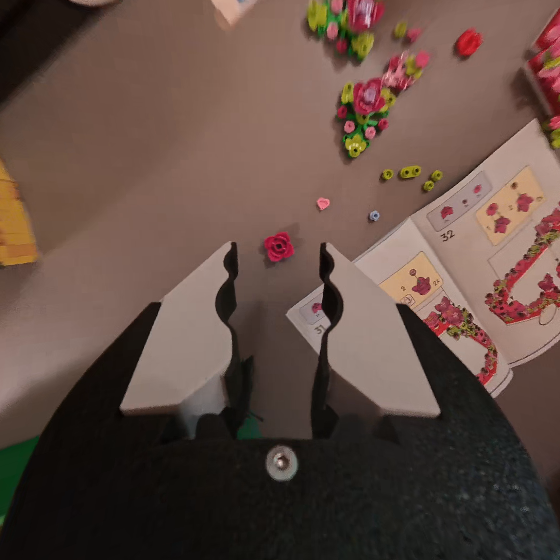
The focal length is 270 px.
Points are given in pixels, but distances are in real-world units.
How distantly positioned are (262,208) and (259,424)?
18.7 centimetres

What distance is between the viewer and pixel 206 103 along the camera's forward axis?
195 millimetres

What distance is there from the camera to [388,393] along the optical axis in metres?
0.066

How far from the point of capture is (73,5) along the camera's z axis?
0.177 metres

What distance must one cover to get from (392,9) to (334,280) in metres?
0.221

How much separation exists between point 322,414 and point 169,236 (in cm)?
19.7

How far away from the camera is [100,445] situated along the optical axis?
0.185 ft

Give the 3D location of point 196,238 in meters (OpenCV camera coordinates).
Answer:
(-0.065, -0.033, 0.213)

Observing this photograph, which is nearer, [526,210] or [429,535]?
[429,535]

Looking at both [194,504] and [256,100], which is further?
[256,100]

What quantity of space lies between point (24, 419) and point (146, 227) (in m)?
0.192

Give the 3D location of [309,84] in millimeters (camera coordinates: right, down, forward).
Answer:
(22, -144, 197)

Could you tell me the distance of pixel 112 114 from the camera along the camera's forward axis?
192mm

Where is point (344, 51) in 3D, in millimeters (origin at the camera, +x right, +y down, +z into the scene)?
(47, -166, 194)

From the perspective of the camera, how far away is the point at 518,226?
8.80 inches

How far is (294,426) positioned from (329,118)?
0.258 metres

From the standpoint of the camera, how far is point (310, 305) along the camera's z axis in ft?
0.746

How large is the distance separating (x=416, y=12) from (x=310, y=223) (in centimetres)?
16.7

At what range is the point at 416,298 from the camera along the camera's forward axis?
0.734ft

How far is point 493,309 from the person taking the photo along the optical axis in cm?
23.5

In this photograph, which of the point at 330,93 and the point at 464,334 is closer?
the point at 330,93
